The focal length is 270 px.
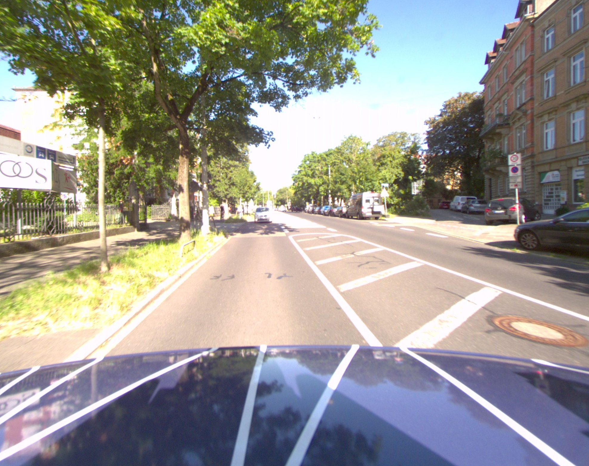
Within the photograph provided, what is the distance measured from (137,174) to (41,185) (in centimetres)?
1737

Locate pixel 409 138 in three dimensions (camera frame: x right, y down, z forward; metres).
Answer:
(28.01, -23.65, 69.40)

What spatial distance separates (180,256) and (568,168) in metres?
26.8

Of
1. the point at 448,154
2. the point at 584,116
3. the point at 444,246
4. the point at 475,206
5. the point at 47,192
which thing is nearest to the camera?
the point at 47,192

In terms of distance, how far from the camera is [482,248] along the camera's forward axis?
10608 mm

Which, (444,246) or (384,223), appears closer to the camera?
(444,246)

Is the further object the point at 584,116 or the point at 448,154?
the point at 448,154

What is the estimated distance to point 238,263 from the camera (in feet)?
26.3

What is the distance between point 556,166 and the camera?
874 inches

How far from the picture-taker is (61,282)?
4.74m

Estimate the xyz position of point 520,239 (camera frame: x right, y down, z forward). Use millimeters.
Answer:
(7543, 169, 10249)

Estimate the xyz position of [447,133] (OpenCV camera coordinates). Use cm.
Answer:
(2292, -1531, 4321)

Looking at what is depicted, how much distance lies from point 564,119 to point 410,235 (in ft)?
56.6

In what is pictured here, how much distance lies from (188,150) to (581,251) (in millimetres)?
13334

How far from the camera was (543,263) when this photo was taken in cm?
827

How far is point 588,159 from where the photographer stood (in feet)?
63.7

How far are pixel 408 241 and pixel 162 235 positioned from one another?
1148 centimetres

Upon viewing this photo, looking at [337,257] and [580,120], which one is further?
[580,120]

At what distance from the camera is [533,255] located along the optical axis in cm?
943

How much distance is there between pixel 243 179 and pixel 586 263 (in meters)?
26.3

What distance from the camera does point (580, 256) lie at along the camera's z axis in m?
8.88

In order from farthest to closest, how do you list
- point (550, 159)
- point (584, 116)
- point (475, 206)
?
point (475, 206) → point (550, 159) → point (584, 116)

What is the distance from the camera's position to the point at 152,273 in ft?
18.4
